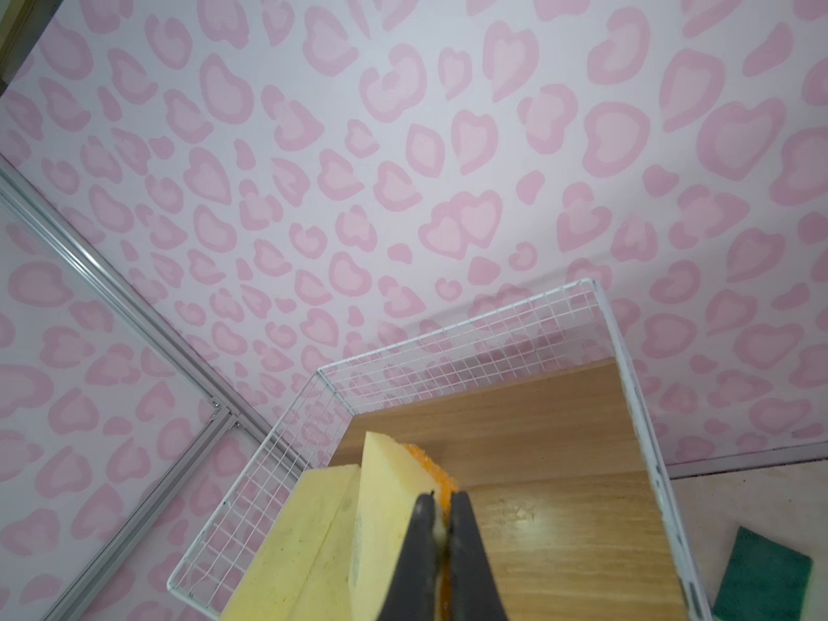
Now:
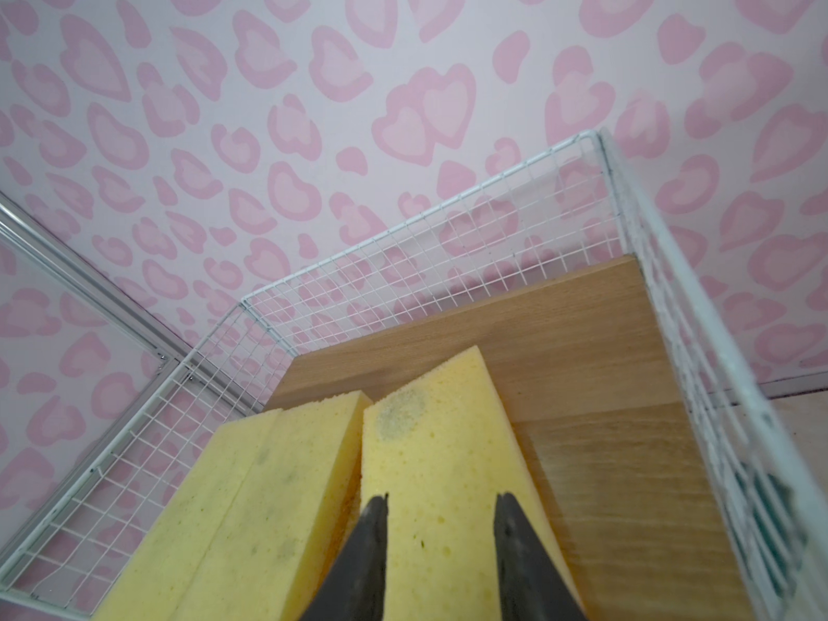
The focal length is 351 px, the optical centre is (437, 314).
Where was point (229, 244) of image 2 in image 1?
[289, 312]
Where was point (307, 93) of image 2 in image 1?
[370, 204]
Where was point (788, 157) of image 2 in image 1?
[755, 265]
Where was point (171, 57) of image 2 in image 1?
[268, 176]
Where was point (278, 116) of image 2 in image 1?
[345, 219]
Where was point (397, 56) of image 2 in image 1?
[442, 183]
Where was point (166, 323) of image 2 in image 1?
[222, 375]
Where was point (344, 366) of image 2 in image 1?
[399, 427]
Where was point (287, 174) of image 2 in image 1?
[345, 261]
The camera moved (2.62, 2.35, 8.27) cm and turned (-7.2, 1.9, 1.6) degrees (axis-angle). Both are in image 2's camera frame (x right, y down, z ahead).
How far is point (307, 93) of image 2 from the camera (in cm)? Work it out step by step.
Same point in image 1: (370, 204)
Lens distortion: small, but non-square pixels can throw off triangulation
Estimated depth ≈ 37.2 cm
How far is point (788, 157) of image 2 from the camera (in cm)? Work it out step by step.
Same point in image 1: (755, 265)
Lens distortion: small, but non-square pixels can throw off triangulation
Estimated depth ≈ 33.6 cm
